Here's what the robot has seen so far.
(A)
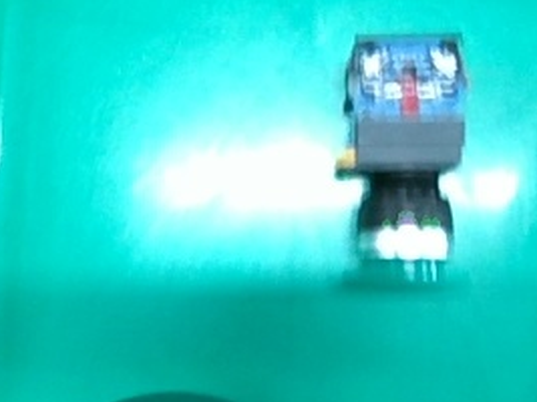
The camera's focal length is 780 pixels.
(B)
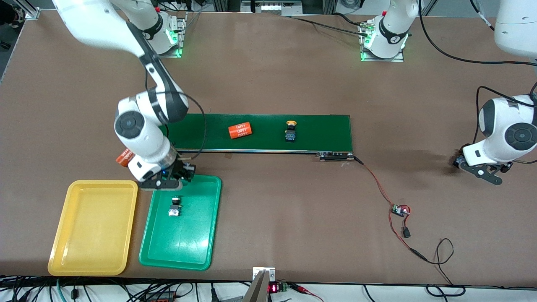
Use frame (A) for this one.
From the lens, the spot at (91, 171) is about 10.5 inches away.
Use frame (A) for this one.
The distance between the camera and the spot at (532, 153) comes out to 10.4 inches.
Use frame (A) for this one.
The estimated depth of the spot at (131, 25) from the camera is 10.6 inches.
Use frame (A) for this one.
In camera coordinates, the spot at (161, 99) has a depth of 10.6 inches.
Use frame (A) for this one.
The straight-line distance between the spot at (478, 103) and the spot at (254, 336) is 4.3 inches.
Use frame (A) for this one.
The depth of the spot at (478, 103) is 10.4 inches.
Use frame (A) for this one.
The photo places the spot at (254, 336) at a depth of 10.4 inches.
